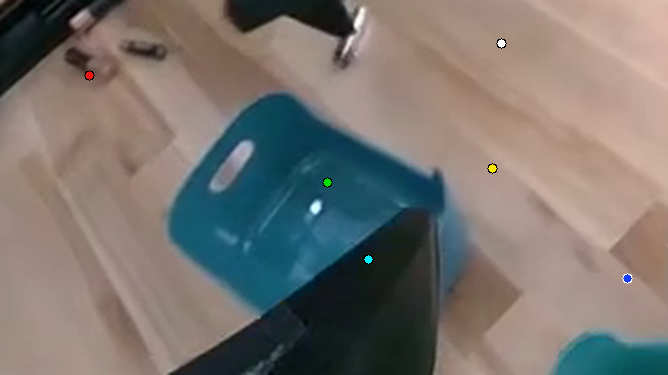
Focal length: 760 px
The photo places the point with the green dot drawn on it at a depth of 471 millimeters.
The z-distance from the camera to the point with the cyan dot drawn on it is 87 millimeters.
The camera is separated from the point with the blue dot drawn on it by 358 millimeters.
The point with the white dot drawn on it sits 457 millimeters from the camera.
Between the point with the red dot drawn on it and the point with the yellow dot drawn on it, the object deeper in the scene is the point with the red dot drawn on it.
